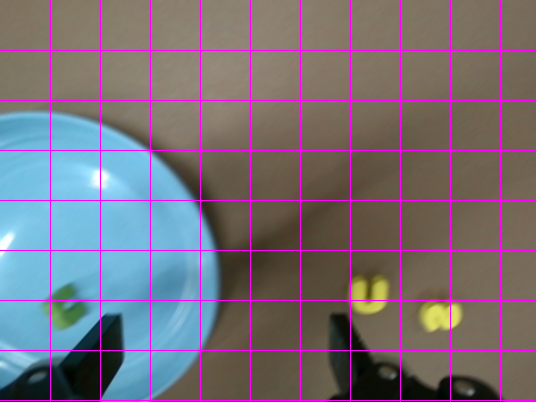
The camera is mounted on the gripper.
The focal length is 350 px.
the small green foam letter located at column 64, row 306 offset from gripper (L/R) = 4.3 inches to the left
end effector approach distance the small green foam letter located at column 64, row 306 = 2.3 inches
